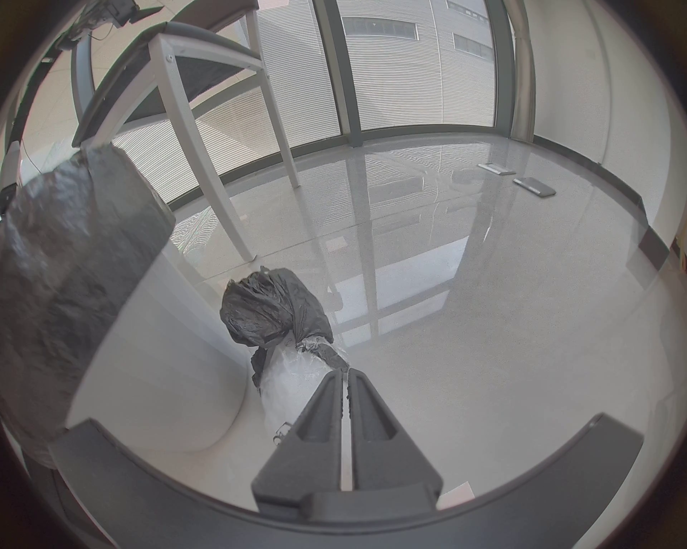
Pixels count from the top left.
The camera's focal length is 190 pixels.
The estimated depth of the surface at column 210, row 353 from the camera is 5in.
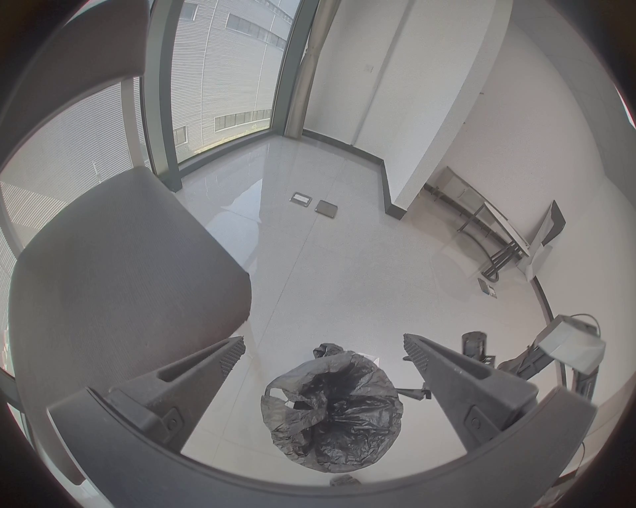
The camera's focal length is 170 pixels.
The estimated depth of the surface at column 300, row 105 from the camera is 58in.
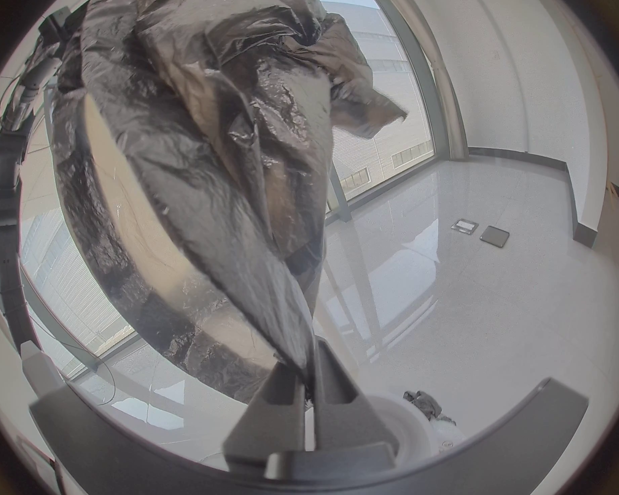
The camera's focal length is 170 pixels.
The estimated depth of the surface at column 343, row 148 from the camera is 47in.
